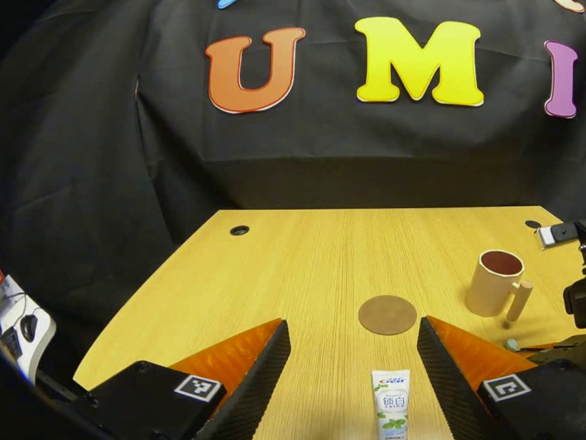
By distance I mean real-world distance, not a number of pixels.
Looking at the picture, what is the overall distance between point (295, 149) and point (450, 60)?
0.509 meters

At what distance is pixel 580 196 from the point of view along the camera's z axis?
487 mm

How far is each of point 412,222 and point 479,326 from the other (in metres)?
0.364

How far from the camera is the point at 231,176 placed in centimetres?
74.3

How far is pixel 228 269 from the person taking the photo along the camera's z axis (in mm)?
518

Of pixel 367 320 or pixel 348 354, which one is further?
pixel 367 320

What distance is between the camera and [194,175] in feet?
2.524

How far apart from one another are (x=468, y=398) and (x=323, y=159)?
0.671 m

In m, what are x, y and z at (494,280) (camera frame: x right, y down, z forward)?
(0.261, 0.095, 0.267)

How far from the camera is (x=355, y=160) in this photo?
661 millimetres

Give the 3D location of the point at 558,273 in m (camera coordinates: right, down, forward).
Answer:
(0.500, 0.127, 0.307)

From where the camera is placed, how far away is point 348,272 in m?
0.466

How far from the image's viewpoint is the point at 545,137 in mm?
471

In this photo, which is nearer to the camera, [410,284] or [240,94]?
[410,284]

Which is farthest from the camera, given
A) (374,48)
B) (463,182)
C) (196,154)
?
(196,154)

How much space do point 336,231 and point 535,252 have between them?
0.474 meters

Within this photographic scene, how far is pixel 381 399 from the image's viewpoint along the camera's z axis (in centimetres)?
22.6

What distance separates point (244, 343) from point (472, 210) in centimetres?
73.9

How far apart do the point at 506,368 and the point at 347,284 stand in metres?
0.378

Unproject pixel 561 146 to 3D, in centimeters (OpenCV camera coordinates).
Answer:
(78.4, -26.5, 45.4)

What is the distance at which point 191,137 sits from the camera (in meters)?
0.712

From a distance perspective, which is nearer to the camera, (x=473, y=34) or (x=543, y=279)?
(x=543, y=279)

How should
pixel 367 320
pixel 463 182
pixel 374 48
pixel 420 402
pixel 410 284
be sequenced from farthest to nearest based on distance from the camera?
pixel 463 182 > pixel 374 48 > pixel 410 284 > pixel 367 320 > pixel 420 402
